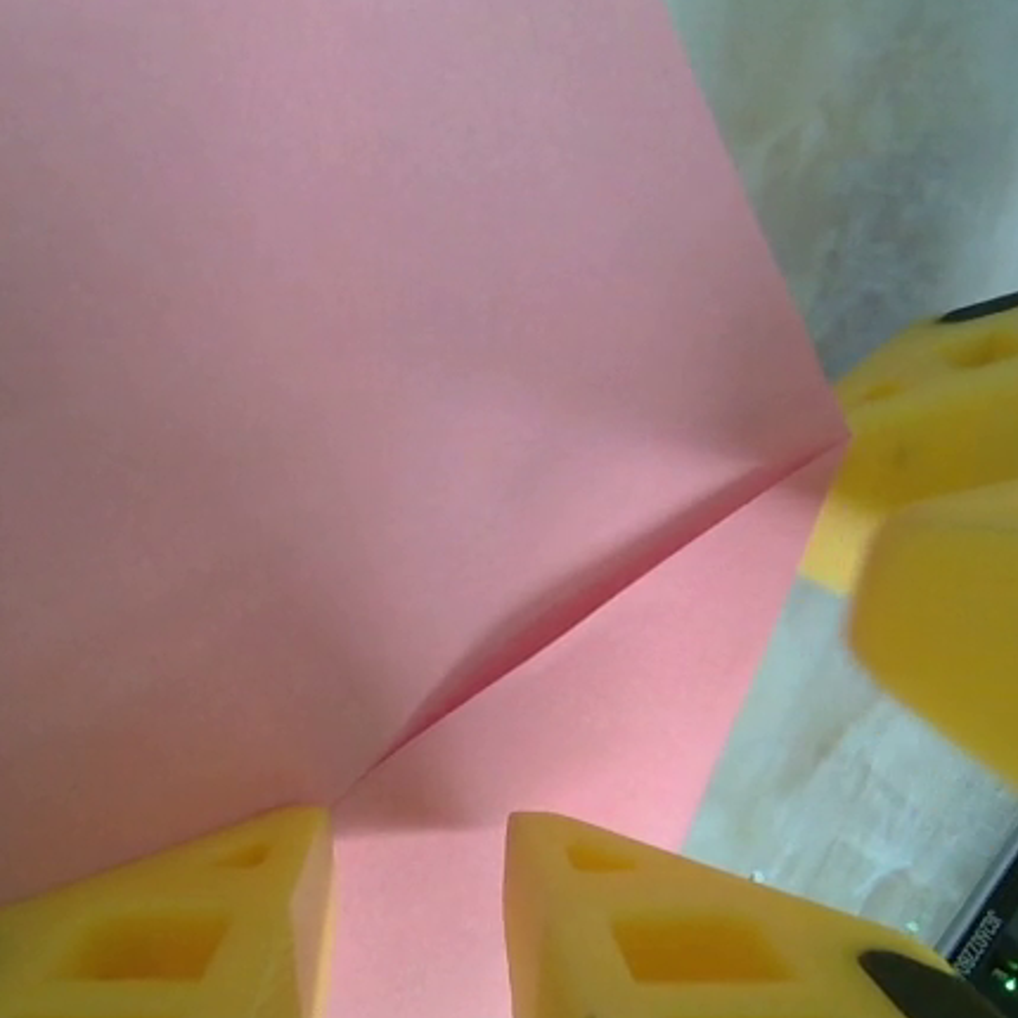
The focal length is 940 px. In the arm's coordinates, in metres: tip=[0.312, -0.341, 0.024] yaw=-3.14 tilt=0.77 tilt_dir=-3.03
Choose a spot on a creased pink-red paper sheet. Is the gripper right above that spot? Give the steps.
Creased pink-red paper sheet: at (245, 372)
Where the gripper would land: (370, 816)
Offset right in the picture: about -0.011 m
Offset up in the picture: about 0.050 m
Picture right, in the arm's axes = (cos(yaw), sin(yaw)) = (cos(-3.14), sin(-3.14)) = (-1.000, -0.002)
Picture up, in the arm's axes = (-sin(yaw), cos(yaw)) = (0.002, -1.000)
Move = offset right * picture right + offset up * picture up = -0.011 * (-1.000, -0.002) + 0.050 * (0.002, -1.000) = (0.011, -0.050) m
New position = tip + move = (0.312, -0.341) + (0.011, -0.050) = (0.323, -0.391) m
Length of the move = sqrt(0.011^2 + (-0.050)^2) = 0.051 m
Lined up (within 0.02 m)? 0.051 >= 0.02, so no
